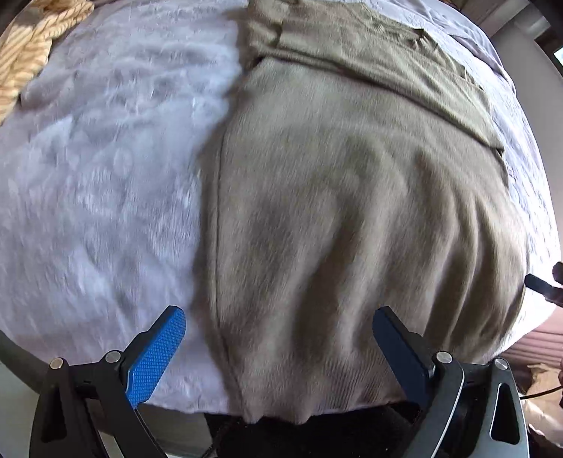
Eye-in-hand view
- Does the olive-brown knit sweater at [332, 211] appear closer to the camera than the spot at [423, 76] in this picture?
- yes
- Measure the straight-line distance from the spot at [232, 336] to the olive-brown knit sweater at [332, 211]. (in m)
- Straight line: 0.105m.
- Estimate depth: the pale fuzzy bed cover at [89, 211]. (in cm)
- Estimated at 13.2cm.
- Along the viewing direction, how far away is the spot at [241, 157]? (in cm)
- 15.5cm, roughly.
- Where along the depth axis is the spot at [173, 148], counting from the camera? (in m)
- It's 0.154m away.
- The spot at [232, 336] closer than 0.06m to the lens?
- no
